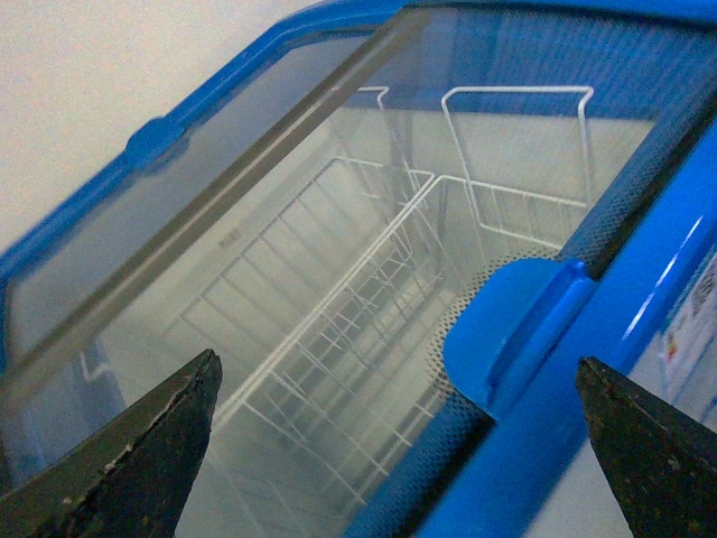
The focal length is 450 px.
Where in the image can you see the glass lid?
(225, 140)

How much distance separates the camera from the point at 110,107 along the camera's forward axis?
580mm

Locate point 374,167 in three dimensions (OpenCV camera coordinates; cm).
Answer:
(2.4, -15.8, 65.4)

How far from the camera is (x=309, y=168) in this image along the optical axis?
679 millimetres

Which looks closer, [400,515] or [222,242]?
[400,515]

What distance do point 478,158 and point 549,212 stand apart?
0.09m

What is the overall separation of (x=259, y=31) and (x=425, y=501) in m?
0.69

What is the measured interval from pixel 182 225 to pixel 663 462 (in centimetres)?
34.2

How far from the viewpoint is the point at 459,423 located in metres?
0.20

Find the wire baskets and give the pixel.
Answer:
[335, 304]

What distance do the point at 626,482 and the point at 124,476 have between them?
3.50 inches

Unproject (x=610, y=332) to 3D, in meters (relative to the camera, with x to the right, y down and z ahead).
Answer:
(0.106, 0.024, 0.186)

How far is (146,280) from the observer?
33.4cm

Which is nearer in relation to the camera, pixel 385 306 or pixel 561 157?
pixel 561 157

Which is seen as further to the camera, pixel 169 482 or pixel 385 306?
pixel 385 306

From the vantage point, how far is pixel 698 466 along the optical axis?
6.9 centimetres

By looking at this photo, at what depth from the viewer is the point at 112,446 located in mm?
68

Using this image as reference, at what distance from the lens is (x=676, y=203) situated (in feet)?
0.69

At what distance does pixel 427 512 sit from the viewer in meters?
0.18
